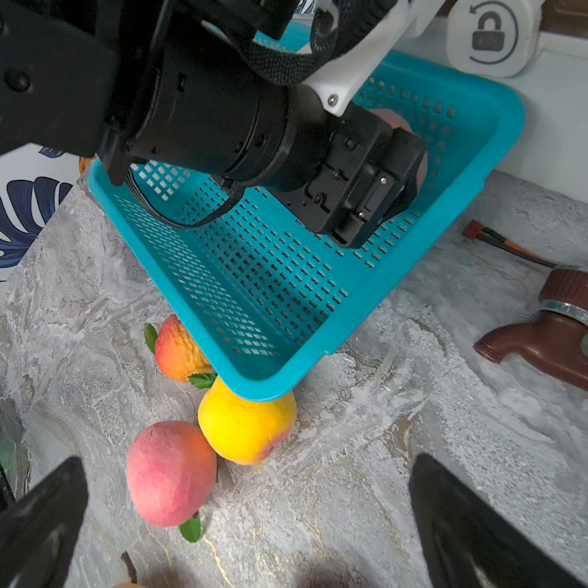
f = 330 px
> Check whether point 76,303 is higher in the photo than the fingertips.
Yes.
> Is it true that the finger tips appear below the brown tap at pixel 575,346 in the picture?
Yes.
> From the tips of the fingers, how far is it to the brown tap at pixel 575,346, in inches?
About 9.9 in.
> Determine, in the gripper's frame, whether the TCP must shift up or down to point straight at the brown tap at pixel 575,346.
Down.
